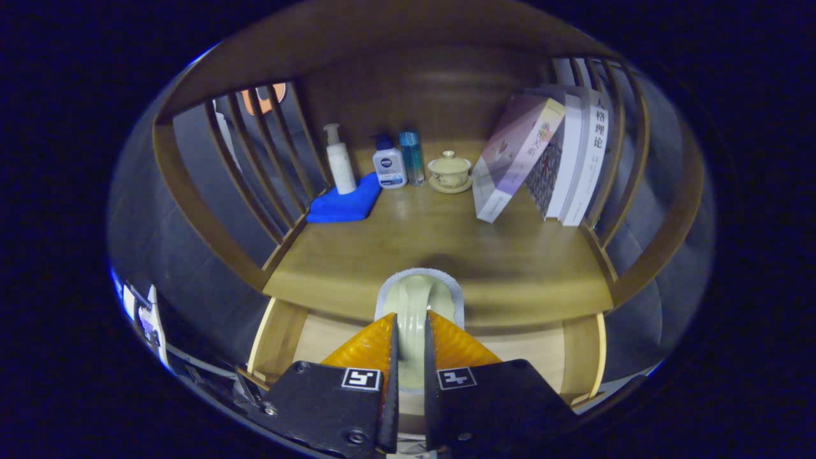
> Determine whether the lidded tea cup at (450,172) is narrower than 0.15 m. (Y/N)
Y
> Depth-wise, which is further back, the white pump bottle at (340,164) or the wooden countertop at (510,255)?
the white pump bottle
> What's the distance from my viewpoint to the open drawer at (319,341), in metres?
0.302 m
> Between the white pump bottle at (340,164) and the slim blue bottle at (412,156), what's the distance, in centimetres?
15.5 cm
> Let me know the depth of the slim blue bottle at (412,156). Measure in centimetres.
37.9 cm
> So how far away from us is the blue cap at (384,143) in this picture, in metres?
0.360 m
